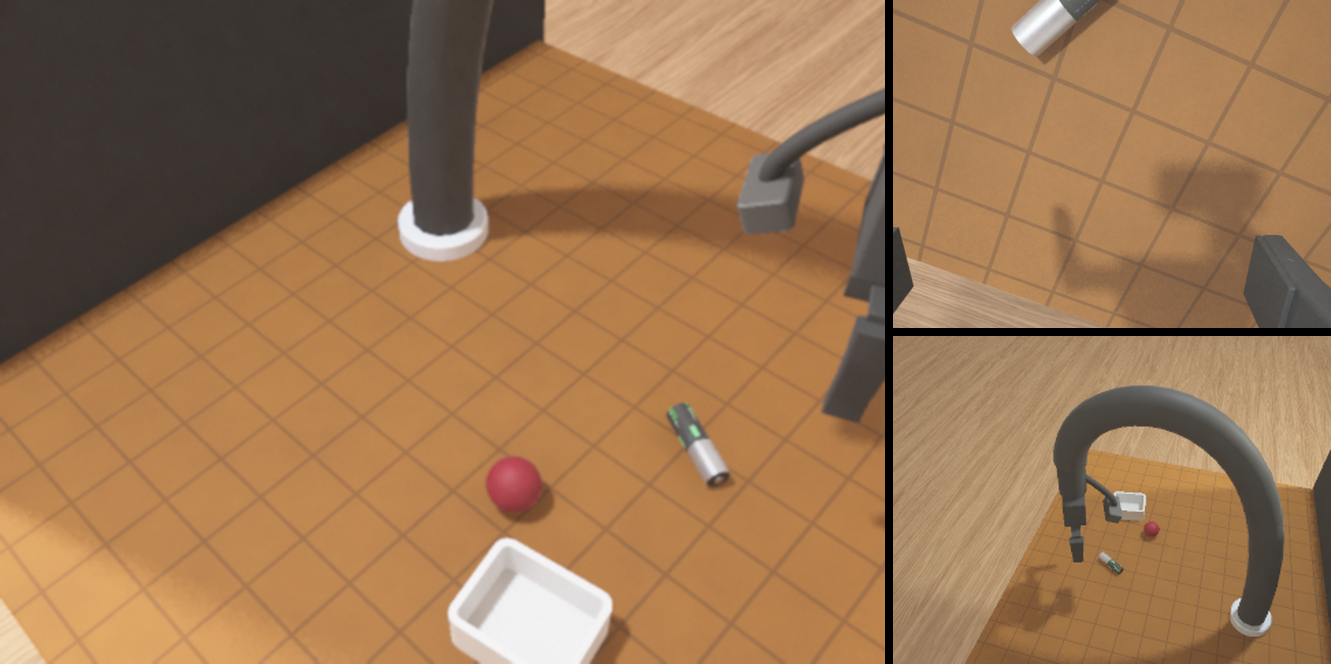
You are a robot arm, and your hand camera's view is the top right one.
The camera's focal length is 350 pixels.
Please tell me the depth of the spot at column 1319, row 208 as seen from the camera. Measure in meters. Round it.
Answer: 0.25 meters
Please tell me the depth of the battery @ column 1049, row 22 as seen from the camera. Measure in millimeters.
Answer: 191 millimeters
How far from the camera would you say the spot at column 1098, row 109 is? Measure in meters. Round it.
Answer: 0.23 meters
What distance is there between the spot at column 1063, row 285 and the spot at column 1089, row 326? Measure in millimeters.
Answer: 1126 millimeters
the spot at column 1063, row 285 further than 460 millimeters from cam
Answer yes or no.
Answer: No
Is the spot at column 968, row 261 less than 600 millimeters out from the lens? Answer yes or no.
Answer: Yes
